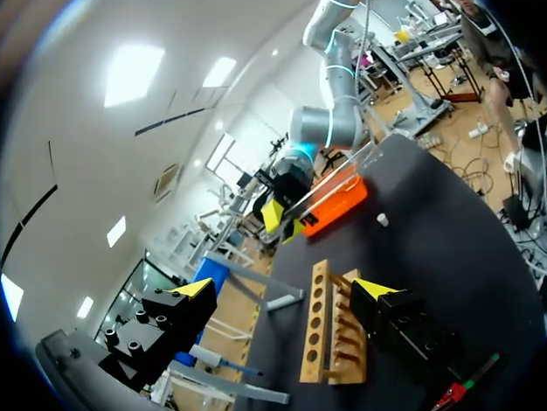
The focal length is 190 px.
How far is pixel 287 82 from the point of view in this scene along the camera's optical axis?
4310 millimetres

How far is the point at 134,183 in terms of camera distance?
8.379 ft

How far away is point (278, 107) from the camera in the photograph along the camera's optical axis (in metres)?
4.764

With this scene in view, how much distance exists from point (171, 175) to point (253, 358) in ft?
15.230

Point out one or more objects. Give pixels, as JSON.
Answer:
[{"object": "rack", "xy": [329, 337]}]

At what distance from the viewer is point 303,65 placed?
155.24 inches

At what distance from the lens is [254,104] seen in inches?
190.64

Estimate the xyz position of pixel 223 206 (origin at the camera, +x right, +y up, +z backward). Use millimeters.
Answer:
(-900, -20, -3254)

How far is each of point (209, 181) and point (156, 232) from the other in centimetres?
277.8

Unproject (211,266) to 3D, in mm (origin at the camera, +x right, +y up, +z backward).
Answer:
(-152, -145, -415)

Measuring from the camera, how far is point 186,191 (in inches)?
219.56

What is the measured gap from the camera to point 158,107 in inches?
73.84

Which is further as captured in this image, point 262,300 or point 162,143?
point 162,143

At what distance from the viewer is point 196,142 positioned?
13.429ft

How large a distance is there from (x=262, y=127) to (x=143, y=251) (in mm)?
5101

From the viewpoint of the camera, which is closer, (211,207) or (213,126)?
(213,126)

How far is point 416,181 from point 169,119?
10.141 feet

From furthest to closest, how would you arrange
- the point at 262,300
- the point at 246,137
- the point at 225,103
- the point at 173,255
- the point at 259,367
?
the point at 246,137 → the point at 173,255 → the point at 225,103 → the point at 262,300 → the point at 259,367
